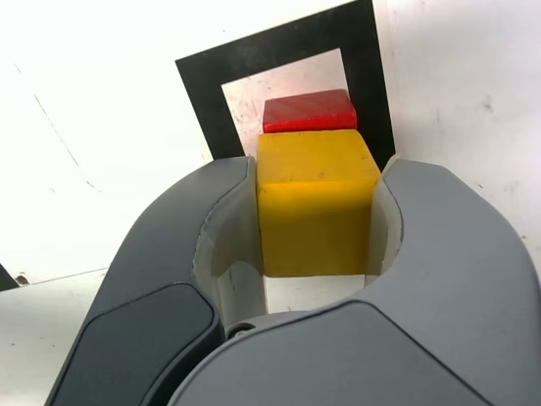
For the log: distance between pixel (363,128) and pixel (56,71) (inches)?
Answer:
Best guess: 6.4 inches.
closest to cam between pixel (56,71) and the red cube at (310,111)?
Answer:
The red cube at (310,111) is in front.
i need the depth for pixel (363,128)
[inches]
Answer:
Close to 8.1 inches.
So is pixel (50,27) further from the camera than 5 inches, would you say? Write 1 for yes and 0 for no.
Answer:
1
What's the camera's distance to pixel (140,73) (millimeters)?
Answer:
Looks like 191 millimeters.
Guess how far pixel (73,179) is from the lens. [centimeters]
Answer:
Approximately 22.2 centimeters.
